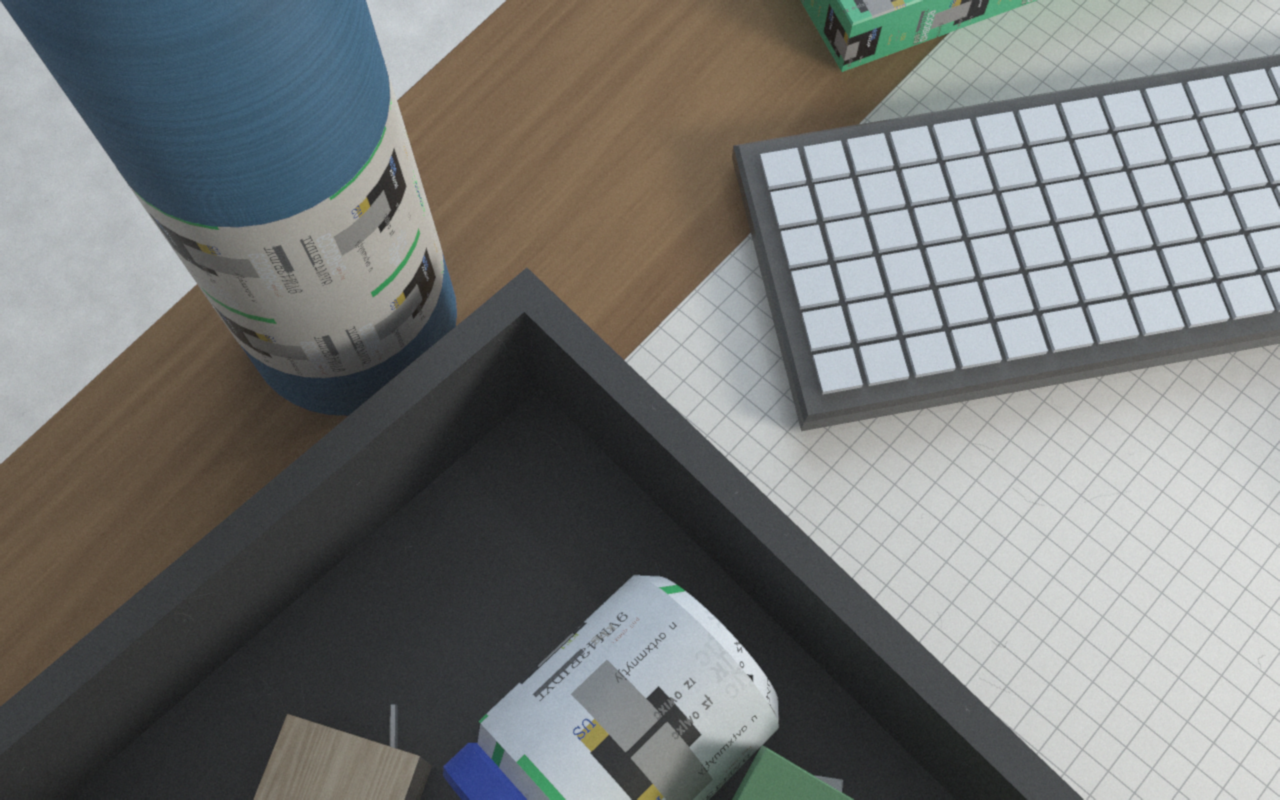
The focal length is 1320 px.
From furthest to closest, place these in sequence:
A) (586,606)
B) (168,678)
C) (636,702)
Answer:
(586,606) > (168,678) > (636,702)

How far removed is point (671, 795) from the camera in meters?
0.42

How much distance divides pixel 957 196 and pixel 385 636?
294mm

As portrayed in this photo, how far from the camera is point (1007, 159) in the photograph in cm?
55.8

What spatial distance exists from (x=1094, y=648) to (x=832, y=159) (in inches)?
8.82

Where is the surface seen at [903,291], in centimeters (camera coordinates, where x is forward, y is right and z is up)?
(53.9, 10.8, 4.4)

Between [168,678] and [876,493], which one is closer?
[168,678]

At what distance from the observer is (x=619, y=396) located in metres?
0.46

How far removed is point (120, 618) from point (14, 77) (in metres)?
1.41

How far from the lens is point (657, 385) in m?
0.54

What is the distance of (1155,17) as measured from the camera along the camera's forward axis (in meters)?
0.61

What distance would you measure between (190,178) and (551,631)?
219 mm

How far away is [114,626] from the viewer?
0.43 metres

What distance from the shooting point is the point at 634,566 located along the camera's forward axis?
508 mm

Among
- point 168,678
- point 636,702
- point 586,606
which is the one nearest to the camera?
point 636,702

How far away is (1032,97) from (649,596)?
29.2 cm

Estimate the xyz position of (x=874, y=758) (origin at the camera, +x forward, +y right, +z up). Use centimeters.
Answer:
(48.1, 8.5, -13.1)

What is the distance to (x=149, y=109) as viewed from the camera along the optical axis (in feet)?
1.10

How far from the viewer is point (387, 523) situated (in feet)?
1.69

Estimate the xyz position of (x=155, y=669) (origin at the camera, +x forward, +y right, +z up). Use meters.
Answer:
(0.453, -0.166, -0.093)

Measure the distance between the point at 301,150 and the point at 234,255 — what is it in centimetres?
5.6

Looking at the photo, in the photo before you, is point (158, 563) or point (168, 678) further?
point (158, 563)

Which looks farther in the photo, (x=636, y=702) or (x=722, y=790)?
(x=722, y=790)
